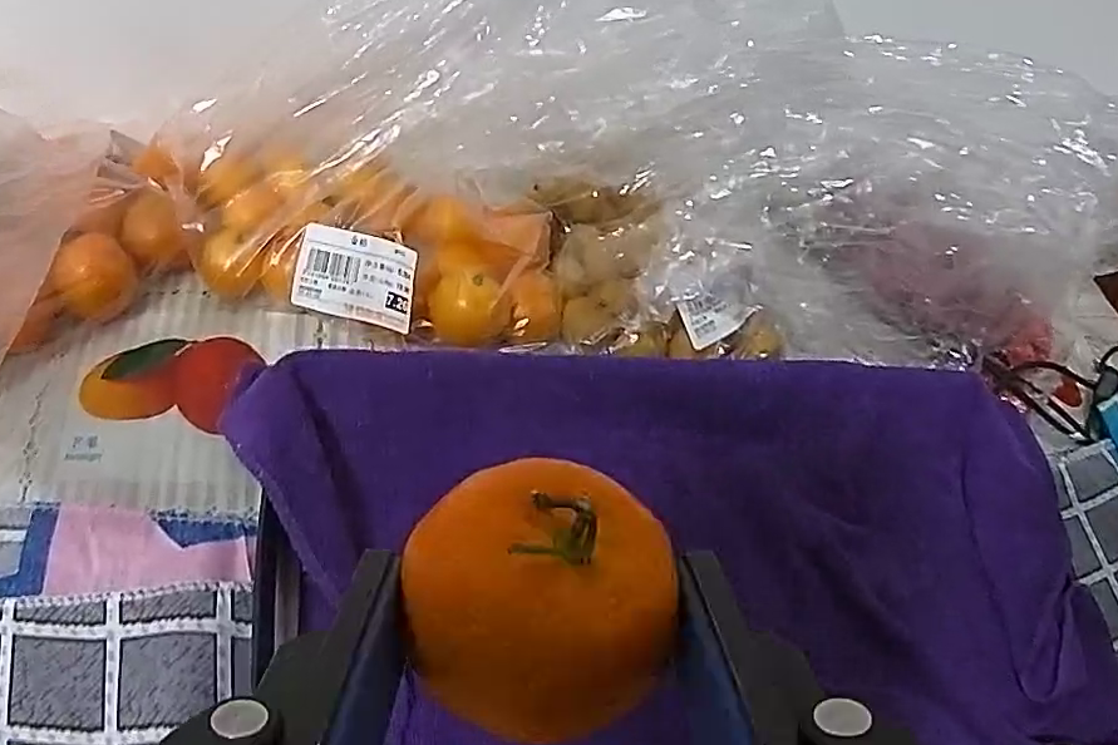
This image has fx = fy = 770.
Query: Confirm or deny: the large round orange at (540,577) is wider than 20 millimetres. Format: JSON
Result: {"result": true}
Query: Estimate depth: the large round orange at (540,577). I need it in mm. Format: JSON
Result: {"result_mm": 98}
